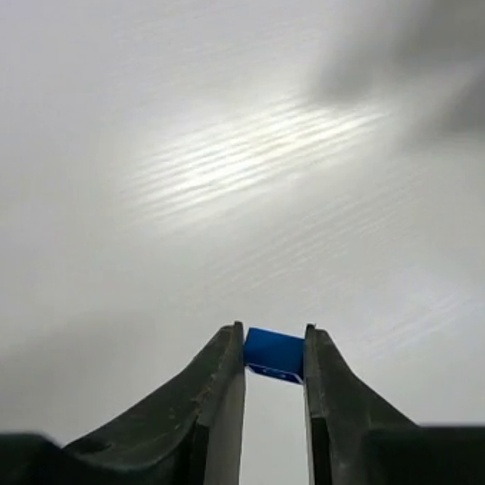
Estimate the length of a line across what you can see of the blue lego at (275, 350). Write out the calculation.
Physical span ≈ 1.1 cm
Edges: (270, 377), (279, 334)
Span in the image = √((279 − 270)² + (377 − 334)²) = 44 px
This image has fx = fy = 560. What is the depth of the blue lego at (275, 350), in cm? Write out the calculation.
Depth = focal length × physical span / span in the image = 560 × 1.1 / 44 = 14.0 cm
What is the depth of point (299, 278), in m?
0.324
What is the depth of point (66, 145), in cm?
27.6
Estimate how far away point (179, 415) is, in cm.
8.7
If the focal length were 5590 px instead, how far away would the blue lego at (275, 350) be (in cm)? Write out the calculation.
Depth = focal length × physical span / span in the image = 5590 × 1.1 / 44 = 139.8 cm
